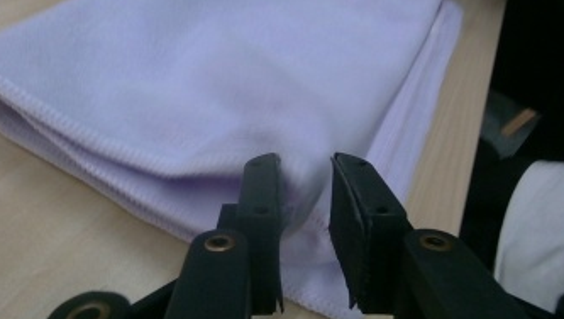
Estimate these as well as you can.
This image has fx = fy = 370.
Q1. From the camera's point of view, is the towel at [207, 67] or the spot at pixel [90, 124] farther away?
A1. The towel at [207, 67].

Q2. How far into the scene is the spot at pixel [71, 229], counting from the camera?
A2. 0.146 meters.

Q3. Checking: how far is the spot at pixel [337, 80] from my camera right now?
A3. 0.210 meters.

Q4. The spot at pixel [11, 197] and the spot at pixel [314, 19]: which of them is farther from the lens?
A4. The spot at pixel [314, 19].

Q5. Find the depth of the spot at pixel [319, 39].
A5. 0.233 meters.

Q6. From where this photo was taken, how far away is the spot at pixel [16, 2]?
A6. 0.216 meters.

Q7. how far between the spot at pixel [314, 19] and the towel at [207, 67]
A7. 0.093 meters.

